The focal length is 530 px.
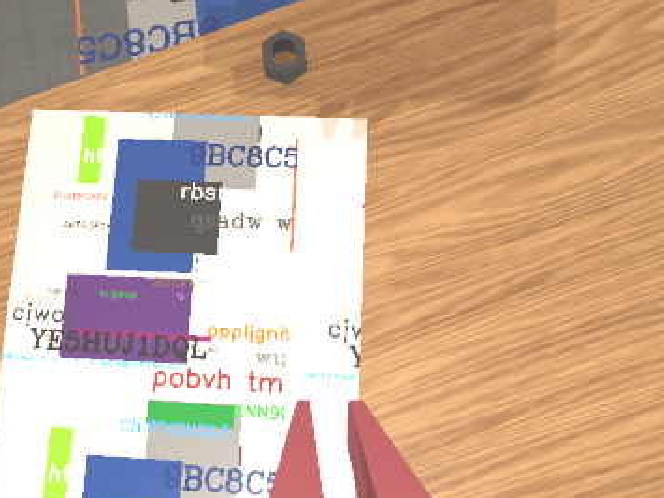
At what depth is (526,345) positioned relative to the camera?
307 mm

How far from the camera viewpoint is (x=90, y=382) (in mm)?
289

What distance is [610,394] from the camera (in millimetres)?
305

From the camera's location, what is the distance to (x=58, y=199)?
1.005 feet

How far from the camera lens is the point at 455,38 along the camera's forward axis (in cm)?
33.7

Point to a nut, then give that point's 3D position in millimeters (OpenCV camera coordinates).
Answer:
(281, 45), at (-33, -124, 323)

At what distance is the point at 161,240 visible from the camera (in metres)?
0.305

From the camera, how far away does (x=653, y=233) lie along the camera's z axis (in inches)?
12.68

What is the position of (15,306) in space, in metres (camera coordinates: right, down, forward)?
(-0.191, 0.035, 0.294)

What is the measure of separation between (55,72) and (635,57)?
35.8cm

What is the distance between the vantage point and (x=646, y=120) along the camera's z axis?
33.3 cm

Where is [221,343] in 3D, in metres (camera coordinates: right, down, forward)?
(-0.066, 0.055, 0.297)

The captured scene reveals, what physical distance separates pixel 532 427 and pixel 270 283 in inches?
6.49
